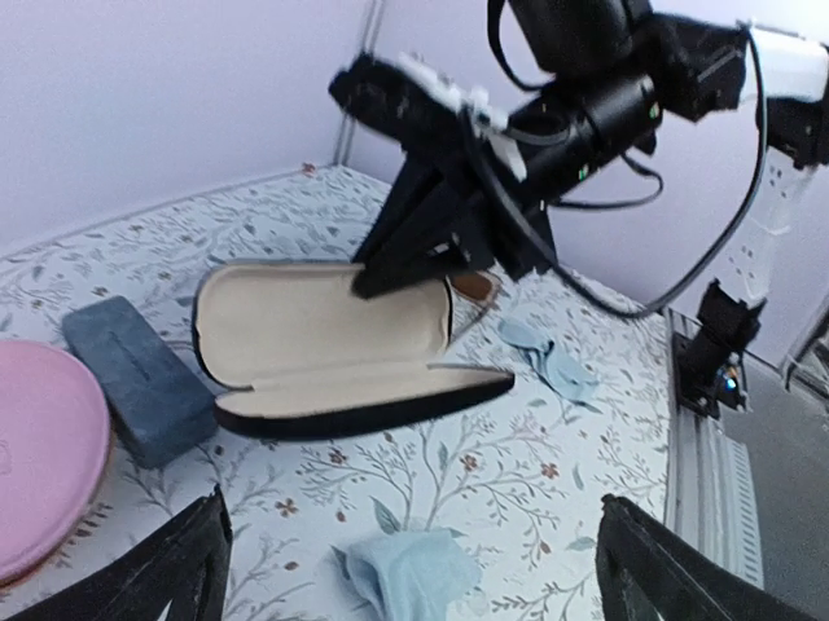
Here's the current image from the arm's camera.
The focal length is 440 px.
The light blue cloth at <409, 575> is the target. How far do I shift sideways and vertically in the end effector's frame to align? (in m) Left: 0.001 meters, down: 0.161 meters.
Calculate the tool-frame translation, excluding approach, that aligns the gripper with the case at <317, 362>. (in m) Left: 0.050 meters, down: 0.040 meters.
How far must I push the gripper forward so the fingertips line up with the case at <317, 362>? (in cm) 13.2 centimeters.
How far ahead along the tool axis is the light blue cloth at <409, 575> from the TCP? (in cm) 7.8 centimeters.
